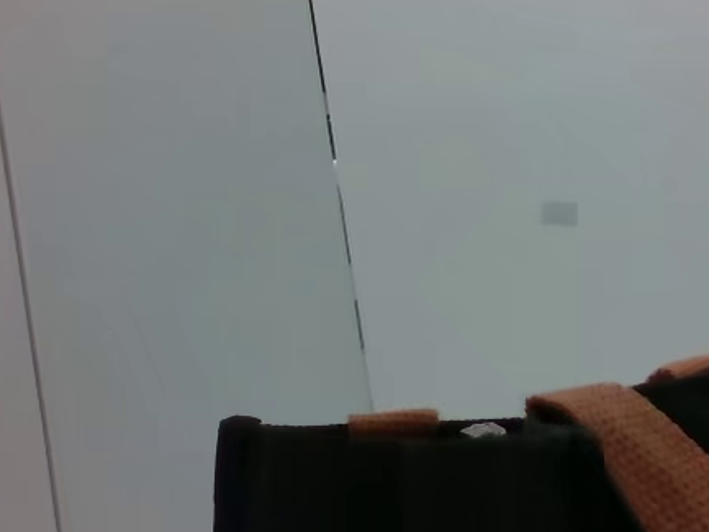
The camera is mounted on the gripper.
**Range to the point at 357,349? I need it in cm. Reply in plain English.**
In camera coordinates, the point at 357,349 has a depth of 84.3 cm.

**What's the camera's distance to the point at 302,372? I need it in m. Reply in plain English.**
From the viewpoint of this photo, the point at 302,372 is 0.751 m away.

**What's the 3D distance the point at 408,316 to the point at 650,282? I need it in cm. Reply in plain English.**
Between the point at 408,316 and the point at 650,282, the distance is 19.2 cm.

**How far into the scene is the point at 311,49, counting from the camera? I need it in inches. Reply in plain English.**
The point at 311,49 is at a depth of 32.7 in.

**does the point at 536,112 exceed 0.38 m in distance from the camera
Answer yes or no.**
Yes.

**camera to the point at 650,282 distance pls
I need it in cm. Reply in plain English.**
In this image, the depth of the point at 650,282 is roughly 78.7 cm.

